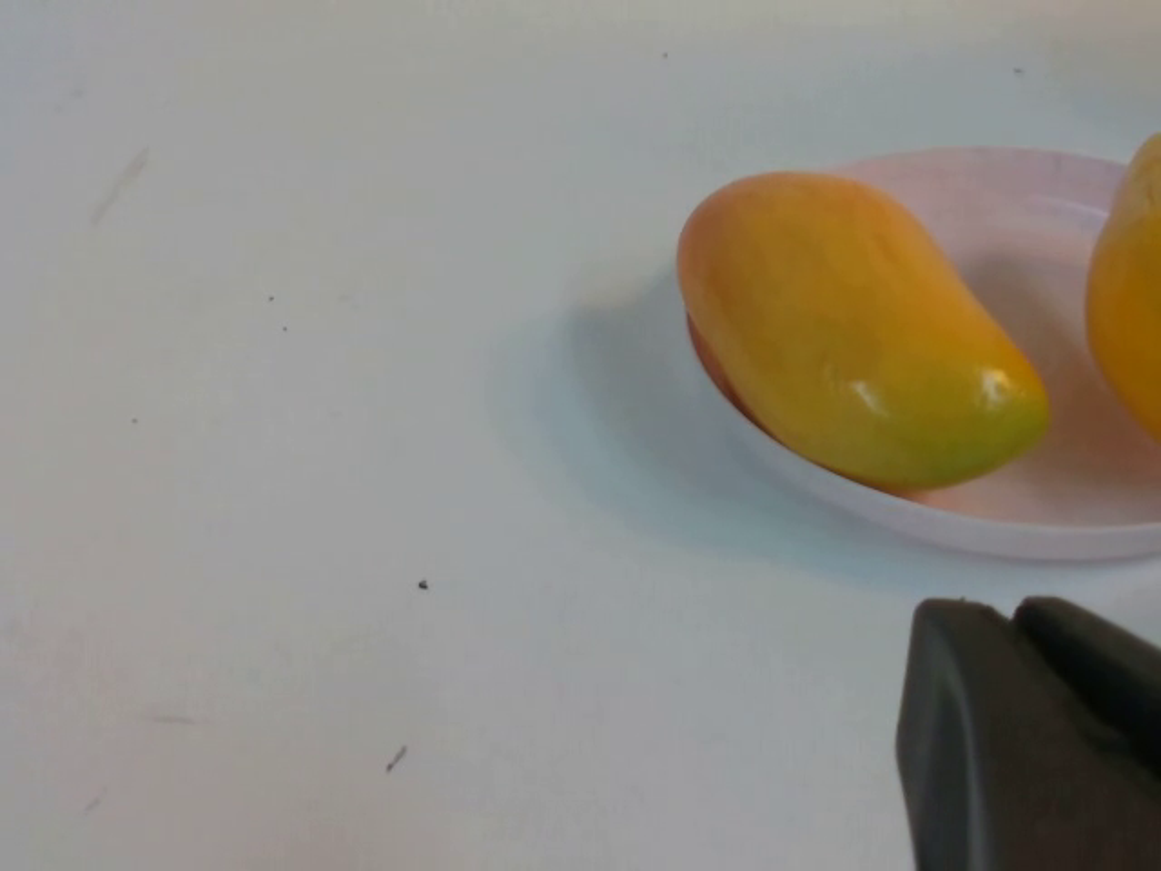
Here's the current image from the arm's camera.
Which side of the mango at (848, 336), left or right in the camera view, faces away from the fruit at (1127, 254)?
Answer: left
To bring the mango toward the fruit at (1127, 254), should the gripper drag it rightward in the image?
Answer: yes
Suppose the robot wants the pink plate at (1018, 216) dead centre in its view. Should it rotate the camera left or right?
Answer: right
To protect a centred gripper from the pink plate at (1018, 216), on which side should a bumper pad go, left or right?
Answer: right
